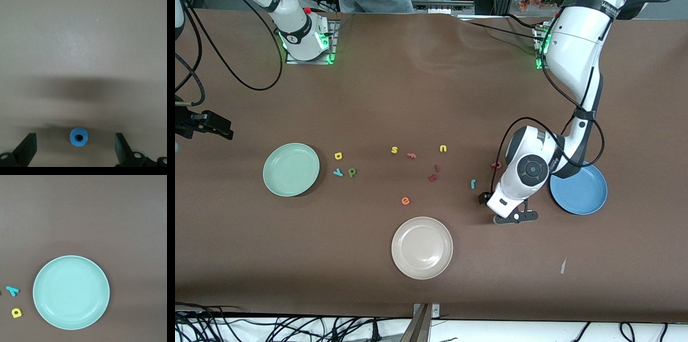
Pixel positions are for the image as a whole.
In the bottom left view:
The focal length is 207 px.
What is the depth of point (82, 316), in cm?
56.4
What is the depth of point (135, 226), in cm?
52.1
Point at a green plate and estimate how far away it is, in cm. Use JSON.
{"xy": [71, 291], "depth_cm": 55.2}
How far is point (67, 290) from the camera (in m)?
0.55
